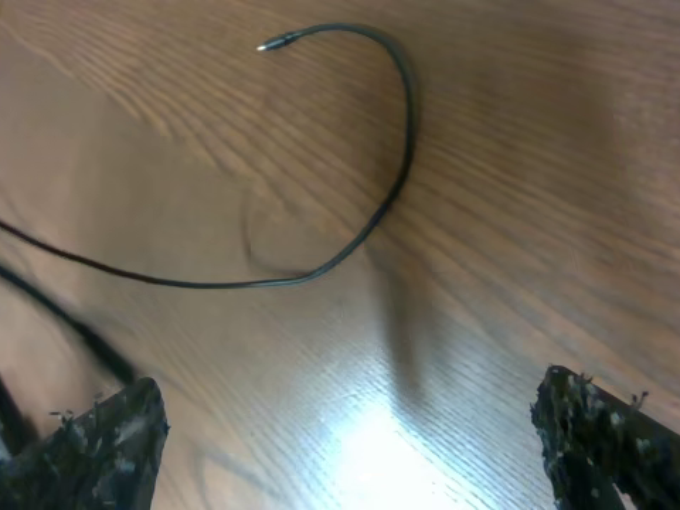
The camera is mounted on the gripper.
Guess how far the worktop at 568,170 is from the lens. (Unit: cm) Just the number.

25.4

Looking at this photo, what's the depth of pixel 180,41, in cm? Just the number.

44.5

Which is at less depth: pixel 136,20 or pixel 614,376?

pixel 614,376

depth of pixel 646,214
(Unit: cm) Just the number.

23.4

Which lies at a shorter distance from the camera: pixel 162,360 or pixel 286,156?

pixel 286,156

What's the camera's distance to pixel 121,298, in cm? Just the number.

45.8

Compute the norm of the vector from pixel 180,41 to the worktop at 568,170. (Unit: cm) Just the number.

37.7

